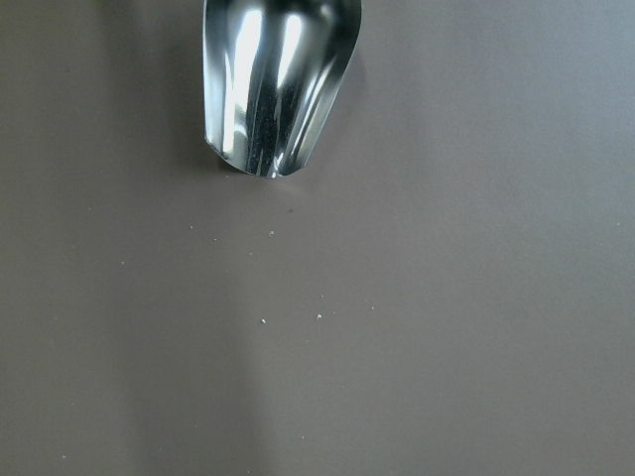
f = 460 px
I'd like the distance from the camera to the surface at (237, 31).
28.9 cm, roughly.
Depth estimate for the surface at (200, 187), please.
Close to 32.1 cm.
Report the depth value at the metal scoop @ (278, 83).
Depth: 29.8 cm.
